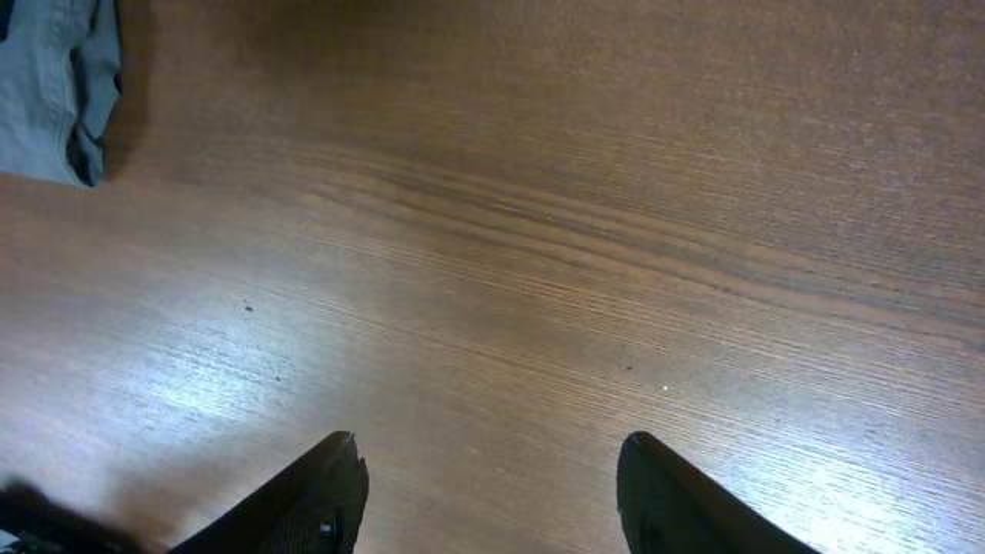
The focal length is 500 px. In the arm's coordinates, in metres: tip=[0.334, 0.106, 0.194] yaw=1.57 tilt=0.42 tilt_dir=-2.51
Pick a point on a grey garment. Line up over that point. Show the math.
Grey garment: pixel (59, 46)
Spot straight below the gripper: (578, 304)
Error right in the image ~ -0.333 m
Error up in the image ~ 0.160 m
Image right, in the arm's axes = (cos(yaw), sin(yaw)) = (cos(1.57), sin(1.57)) = (0.001, 1.000)
Image up, in the arm's axes = (-sin(yaw), cos(yaw)) = (-1.000, 0.001)
Move = error right * image right + error up * image up = -0.333 * (0.001, 1.000) + 0.160 * (-1.000, 0.001) = (-0.160, -0.333) m
Target = tip + move = (0.334, 0.106) + (-0.160, -0.333) = (0.174, -0.227) m
Length of the move = sqrt((-0.160)**2 + (-0.333)**2) = 0.369 m
Lined up already (within 0.02 m)? 0.369 >= 0.02, so no
